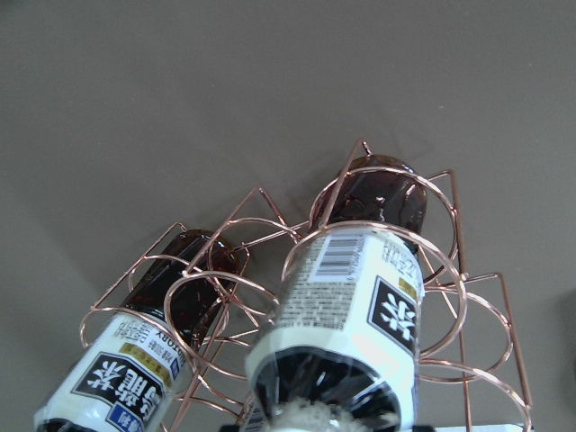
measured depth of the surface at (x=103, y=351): 0.239m
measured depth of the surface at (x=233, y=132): 0.312m
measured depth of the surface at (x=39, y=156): 0.367m
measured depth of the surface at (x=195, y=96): 0.303m
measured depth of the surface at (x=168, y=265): 0.313m
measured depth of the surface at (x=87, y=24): 0.292m
